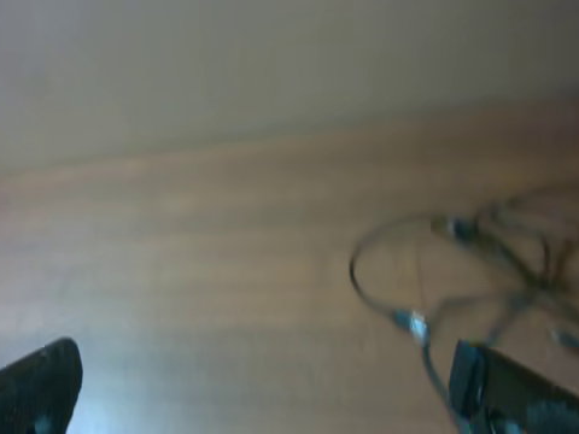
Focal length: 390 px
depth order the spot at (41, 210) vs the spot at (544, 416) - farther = the spot at (41, 210)
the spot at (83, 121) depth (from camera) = 70.0 cm
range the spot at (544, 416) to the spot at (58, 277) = 56.9 cm
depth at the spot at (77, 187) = 68.7 cm
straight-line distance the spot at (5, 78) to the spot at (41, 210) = 23.8 cm
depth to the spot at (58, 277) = 51.1 cm
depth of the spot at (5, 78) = 65.2 cm
